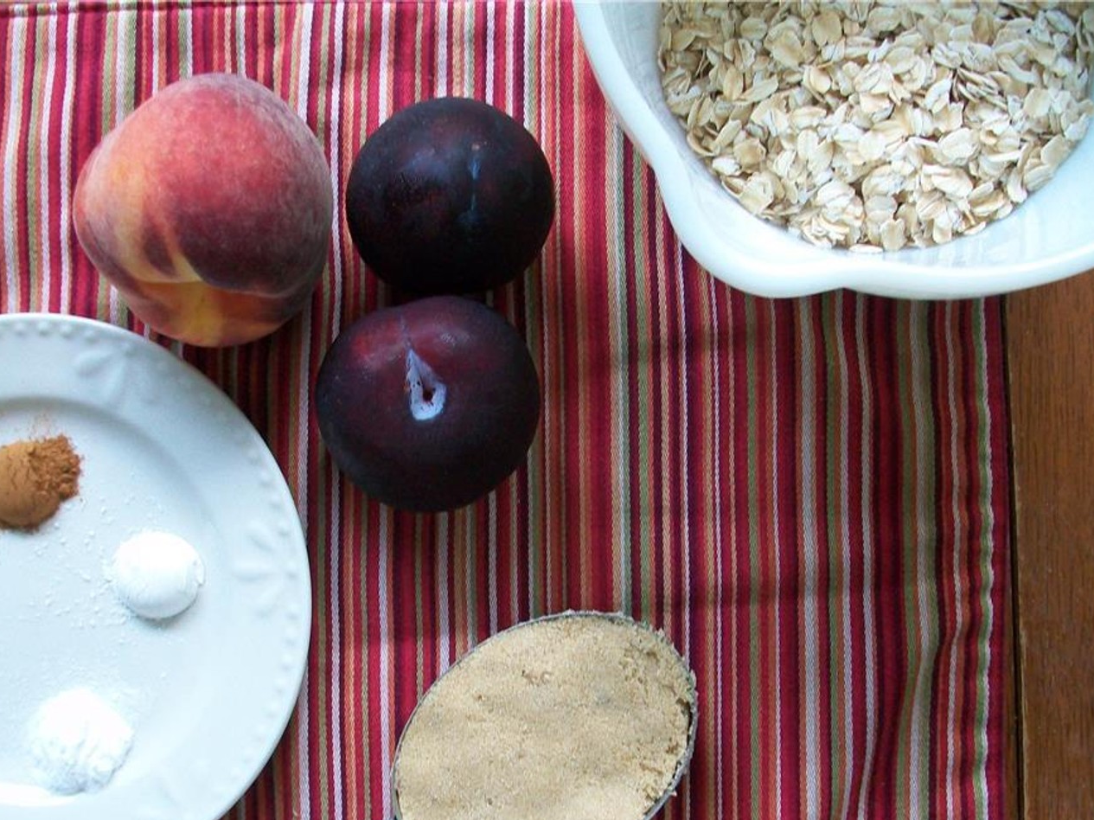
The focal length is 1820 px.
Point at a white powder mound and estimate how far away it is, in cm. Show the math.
Pixel: (77, 741)
Edge pixels: (49, 789), (103, 700)
Apparent size = √((103 − 49)² + (789 − 700)²) = 104 px
True size ≈ 3.0 cm
Distance = focal length × true size / apparent size = 1820 × 3.0 / 104 = 52.5 cm
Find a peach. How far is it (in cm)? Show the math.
Pixel: (207, 211)
Edge pixels: (193, 77), (224, 345)
Apparent size = √((224 − 193)² + (345 − 77)²) = 270 px
True size ≈ 7.2 cm
Distance = focal length × true size / apparent size = 1820 × 7.2 / 270 = 48.5 cm
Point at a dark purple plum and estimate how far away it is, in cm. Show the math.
Pixel: (429, 404)
Edge pixels: (319, 426), (536, 379)
Apparent size = √((536 − 319)² + (426 − 379)²) = 222 px
True size ≈ 6.0 cm
Distance = focal length × true size / apparent size = 1820 × 6.0 / 222 = 49.2 cm
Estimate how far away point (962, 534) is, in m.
0.54
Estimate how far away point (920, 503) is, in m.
0.54
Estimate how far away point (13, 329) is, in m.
0.53
